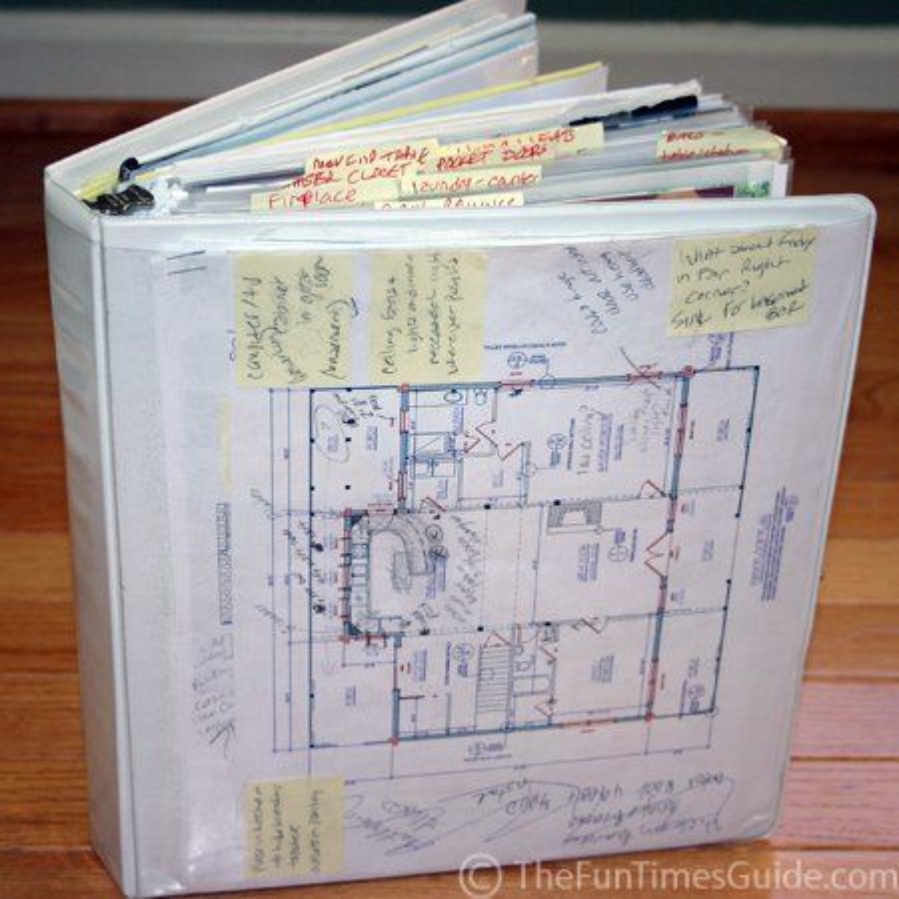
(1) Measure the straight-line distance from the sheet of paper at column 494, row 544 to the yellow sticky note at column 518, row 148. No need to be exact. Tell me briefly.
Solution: Approximately 14 cm.
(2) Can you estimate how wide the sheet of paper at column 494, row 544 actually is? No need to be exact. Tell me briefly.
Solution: I'd estimate 24 cm.
